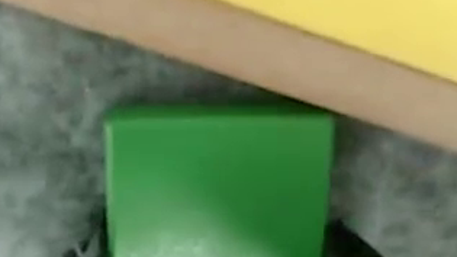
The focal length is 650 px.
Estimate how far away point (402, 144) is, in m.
0.112
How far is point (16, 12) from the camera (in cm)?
9.9
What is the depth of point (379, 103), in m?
0.098
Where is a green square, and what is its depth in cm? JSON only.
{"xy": [218, 190], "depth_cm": 10.4}
